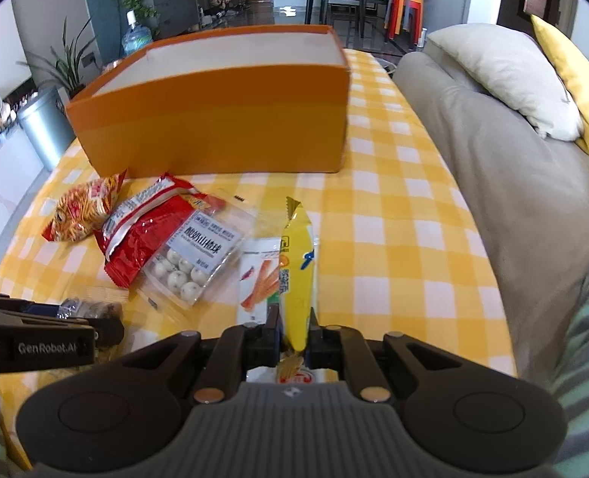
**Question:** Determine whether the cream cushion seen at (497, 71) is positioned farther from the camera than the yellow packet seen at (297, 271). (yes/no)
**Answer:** Yes.

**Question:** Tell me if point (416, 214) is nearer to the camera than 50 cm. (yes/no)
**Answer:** Yes.

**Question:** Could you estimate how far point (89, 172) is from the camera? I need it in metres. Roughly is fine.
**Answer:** 0.31 m.

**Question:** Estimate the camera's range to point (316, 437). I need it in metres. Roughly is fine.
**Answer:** 0.04 m.

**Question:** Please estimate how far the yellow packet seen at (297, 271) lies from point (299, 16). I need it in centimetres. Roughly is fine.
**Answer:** 414 cm.

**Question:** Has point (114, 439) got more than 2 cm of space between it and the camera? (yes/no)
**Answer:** Yes.

